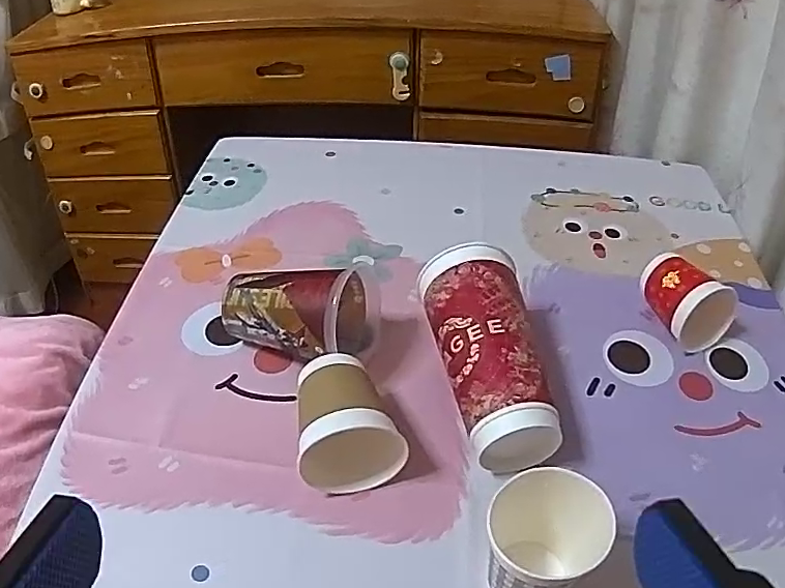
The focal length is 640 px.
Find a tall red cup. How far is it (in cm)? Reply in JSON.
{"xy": [488, 369], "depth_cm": 46.7}
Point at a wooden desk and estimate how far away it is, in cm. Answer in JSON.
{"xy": [315, 58], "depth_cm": 119.4}
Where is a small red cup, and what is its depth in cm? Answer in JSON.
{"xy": [685, 298], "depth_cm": 54.5}
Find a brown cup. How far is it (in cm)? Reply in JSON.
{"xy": [346, 425], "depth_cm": 43.0}
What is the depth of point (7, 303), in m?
1.533
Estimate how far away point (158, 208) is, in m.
1.450
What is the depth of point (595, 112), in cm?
120.3
